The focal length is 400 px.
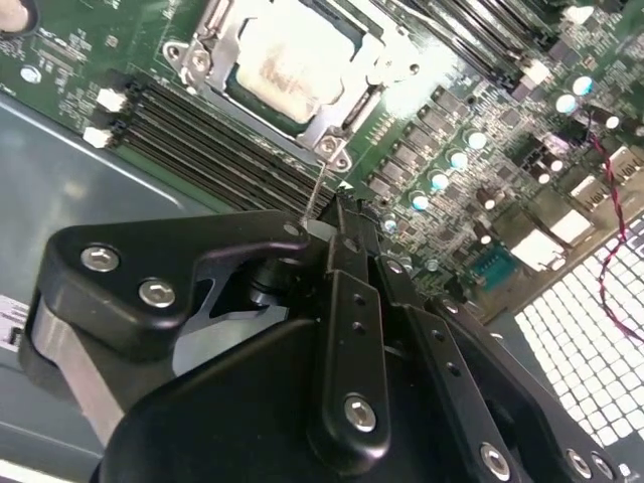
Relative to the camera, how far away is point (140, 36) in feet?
0.577

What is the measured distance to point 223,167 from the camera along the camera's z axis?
0.682 feet

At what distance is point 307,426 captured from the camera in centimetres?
6.3

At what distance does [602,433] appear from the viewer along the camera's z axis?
0.150 meters

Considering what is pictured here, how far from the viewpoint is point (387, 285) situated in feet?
0.373

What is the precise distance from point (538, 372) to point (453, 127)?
0.123 meters

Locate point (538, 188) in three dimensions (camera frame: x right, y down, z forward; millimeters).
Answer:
(117, -27, 211)

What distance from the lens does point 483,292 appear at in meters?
0.236

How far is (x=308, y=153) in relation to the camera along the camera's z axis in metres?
0.201

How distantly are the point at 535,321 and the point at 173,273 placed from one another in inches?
7.37

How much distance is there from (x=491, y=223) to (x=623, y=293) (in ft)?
0.233

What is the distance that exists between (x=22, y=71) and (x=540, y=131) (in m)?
0.249

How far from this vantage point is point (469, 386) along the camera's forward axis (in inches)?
3.15

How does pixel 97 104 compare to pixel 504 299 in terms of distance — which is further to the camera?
pixel 504 299

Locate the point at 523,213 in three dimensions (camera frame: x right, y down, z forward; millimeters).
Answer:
(106, -14, 207)

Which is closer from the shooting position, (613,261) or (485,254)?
(613,261)

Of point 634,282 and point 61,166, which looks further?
point 61,166

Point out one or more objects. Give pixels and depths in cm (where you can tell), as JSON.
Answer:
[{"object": "thin wire locking lever", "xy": [319, 185]}, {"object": "silvery cpu cover", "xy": [216, 45], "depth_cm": 17.1}]
